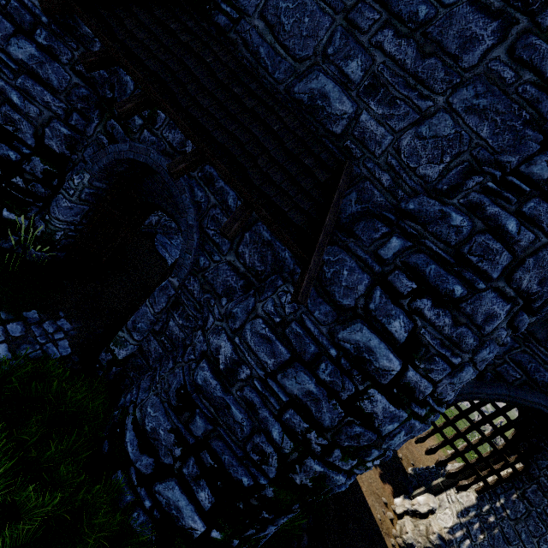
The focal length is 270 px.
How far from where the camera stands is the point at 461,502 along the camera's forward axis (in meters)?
9.77

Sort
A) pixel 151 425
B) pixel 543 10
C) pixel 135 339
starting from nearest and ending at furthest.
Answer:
pixel 543 10, pixel 151 425, pixel 135 339

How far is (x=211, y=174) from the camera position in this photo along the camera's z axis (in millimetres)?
4945

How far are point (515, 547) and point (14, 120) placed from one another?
52.9 feet

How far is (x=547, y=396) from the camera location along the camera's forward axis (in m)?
6.24

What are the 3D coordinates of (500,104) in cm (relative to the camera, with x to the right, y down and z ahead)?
(292, -218, 353)

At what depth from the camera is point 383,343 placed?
11.8ft

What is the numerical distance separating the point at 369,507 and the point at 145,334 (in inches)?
414

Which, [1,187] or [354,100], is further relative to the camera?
[1,187]

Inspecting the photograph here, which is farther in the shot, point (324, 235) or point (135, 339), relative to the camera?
point (135, 339)

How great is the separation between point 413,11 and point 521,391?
307 inches

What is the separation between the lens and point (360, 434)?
12.5 ft

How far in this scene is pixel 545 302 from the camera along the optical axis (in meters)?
3.65

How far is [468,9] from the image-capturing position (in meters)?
3.55

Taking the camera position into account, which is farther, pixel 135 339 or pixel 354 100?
pixel 135 339

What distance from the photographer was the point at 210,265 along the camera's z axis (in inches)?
201

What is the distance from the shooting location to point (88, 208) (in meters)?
6.38

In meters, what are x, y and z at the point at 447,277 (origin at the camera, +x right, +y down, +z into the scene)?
(2.23, 0.05, 3.53)

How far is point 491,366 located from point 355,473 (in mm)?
4679

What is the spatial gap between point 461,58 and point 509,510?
40.3 feet

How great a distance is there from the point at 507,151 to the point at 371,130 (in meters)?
1.74

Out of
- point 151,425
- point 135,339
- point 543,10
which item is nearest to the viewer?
point 543,10

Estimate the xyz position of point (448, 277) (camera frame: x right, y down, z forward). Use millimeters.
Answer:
(2241, 50, 3523)
